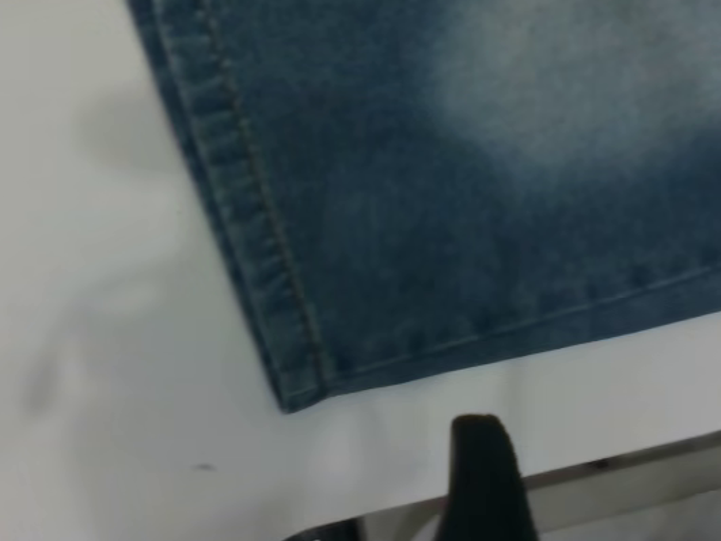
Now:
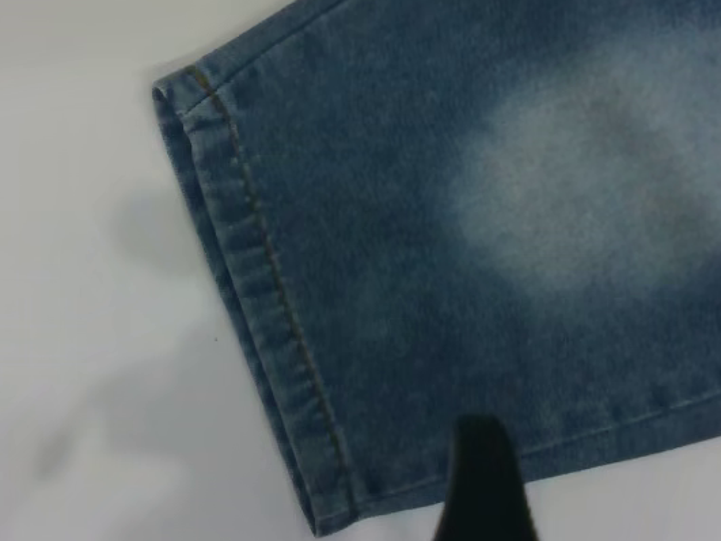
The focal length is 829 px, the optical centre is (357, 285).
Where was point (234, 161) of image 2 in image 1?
[199, 14]
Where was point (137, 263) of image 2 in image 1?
[95, 125]
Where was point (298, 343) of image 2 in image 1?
[266, 216]
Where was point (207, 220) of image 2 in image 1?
[169, 80]
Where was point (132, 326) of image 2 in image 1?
[90, 194]
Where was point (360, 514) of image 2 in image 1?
[329, 391]
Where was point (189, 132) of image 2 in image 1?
out of view
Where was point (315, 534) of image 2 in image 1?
[283, 410]
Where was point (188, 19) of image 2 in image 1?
out of view
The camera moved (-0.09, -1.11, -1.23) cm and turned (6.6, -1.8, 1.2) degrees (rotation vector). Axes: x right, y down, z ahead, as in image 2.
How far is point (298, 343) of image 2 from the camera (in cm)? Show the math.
Match in image 1: (266, 216)
Lens distortion: small
With the camera's turn undone = (266, 216) rotated by (-6.6, 1.8, -1.2) degrees = (292, 313)
Parallax in y = 313 - 343 = -30 px
Pixels from centre = 313 - 285 = 28 px
Depth = (focal length * move down - pixels from centre * move ahead) / parallax = (829 * (-1.11) - 28 * (-1.23)) / (-30) = (-920.19 - (-34.44)) / (-30) = -885.75 / (-30) = 29.5 cm
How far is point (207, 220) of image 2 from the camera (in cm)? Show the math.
Match in image 1: (169, 80)
Lens distortion: small
With the camera's turn undone = (169, 80) rotated by (-6.6, 1.8, -1.2) degrees = (197, 184)
Parallax in y = 184 - 220 = -36 px
Pixels from centre = 184 - 285 = -101 px
Depth = (focal length * move down - pixels from centre * move ahead) / parallax = (829 * (-1.11) - (-101) * (-1.23)) / (-36) = (-920.19 - 124.23) / (-36) = -1044.42 / (-36) = 29.0 cm
